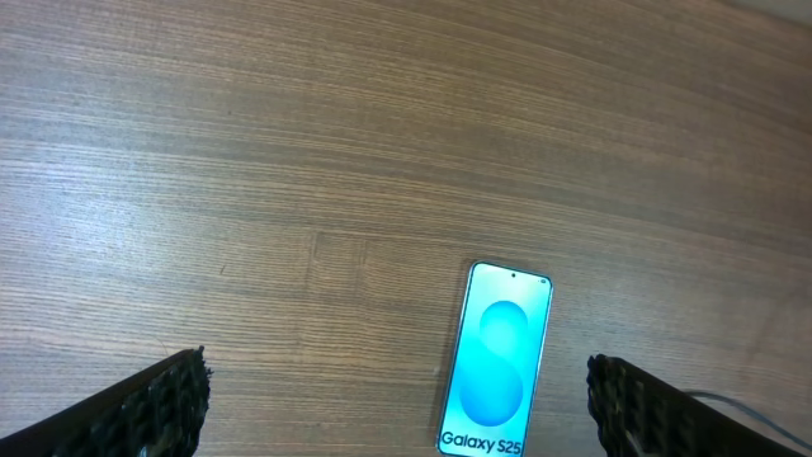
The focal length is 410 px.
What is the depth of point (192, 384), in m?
0.089
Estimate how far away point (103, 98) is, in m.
0.280
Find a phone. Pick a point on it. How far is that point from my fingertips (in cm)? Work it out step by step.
Where the fingertips would meet: pixel (402, 375), depth ≈ 9.5 cm
Phone: pixel (509, 293), depth ≈ 32.1 cm
Ahead = object depth - fingertip depth = 32.1 - 9.5 = 22.6 cm
Right of the fingertips ≈ 8.1 cm
Down from the fingertips ≈ 1.6 cm
Total distance = √(ahead² + right² + down²) = √(22.6² + 8.1² + 1.6²) = 24.1 cm
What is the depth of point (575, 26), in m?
0.366
